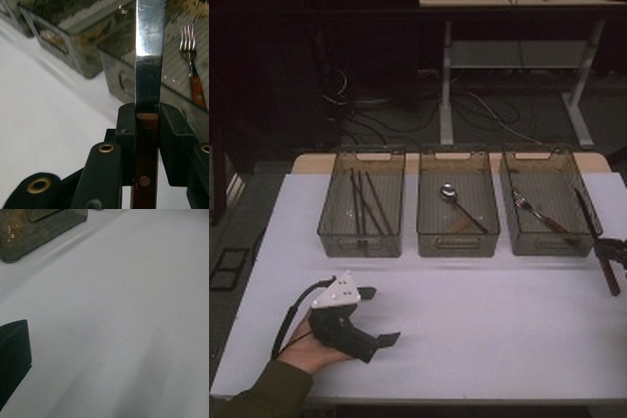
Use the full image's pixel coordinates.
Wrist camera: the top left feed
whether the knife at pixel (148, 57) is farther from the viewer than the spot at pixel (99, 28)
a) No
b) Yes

a)

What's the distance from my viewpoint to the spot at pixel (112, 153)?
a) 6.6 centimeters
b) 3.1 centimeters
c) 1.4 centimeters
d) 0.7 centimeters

a)

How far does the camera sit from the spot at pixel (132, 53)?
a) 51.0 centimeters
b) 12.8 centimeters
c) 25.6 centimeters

c)

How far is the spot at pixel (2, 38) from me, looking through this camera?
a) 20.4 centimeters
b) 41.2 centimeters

b)

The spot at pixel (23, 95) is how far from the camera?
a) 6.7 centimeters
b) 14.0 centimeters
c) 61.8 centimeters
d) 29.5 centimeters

d)

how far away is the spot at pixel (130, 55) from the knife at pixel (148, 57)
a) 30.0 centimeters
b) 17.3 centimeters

b)

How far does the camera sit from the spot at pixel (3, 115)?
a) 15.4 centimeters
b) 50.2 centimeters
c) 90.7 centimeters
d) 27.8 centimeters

d)

